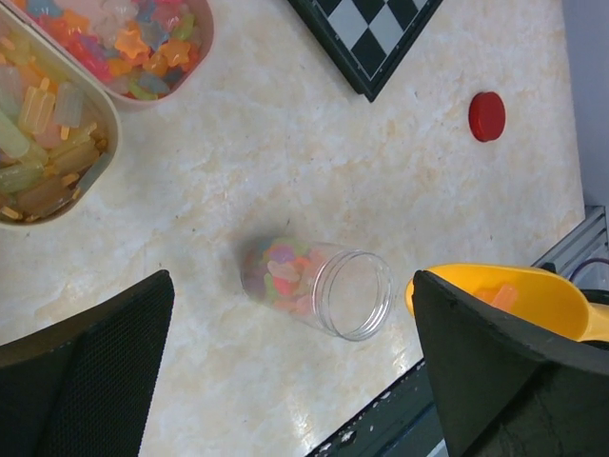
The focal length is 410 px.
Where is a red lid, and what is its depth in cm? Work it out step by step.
Location: (486, 109)
Opposite edges: (483, 93), (490, 140)
Size in pixels = sqrt((490 - 483)^2 + (140 - 93)^2) = 48 px
Real size ≈ 6.0 cm
Depth = focal length * real size / size in pixels = 410 * 6.0 / 48 = 51.2 cm
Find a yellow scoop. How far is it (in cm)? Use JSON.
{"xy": [537, 295], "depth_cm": 28.4}
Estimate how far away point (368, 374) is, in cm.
45.6
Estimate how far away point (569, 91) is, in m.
0.67
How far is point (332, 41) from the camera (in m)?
0.37
